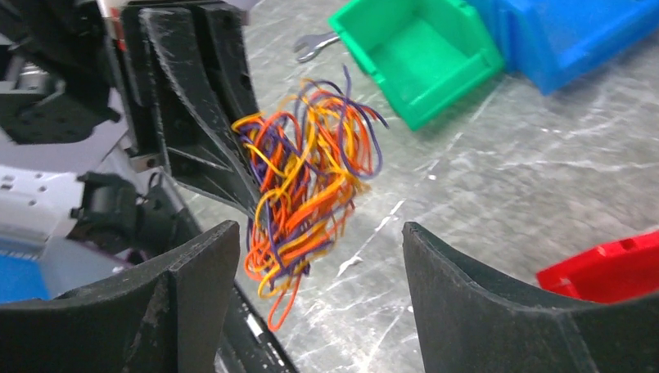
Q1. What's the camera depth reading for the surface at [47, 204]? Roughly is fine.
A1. Roughly 16 inches

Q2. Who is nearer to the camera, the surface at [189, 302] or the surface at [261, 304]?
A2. The surface at [189, 302]

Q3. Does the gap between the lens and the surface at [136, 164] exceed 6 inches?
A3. Yes

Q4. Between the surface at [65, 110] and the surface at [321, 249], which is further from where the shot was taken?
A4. The surface at [65, 110]

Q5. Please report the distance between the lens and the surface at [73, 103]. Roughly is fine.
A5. Roughly 10 inches

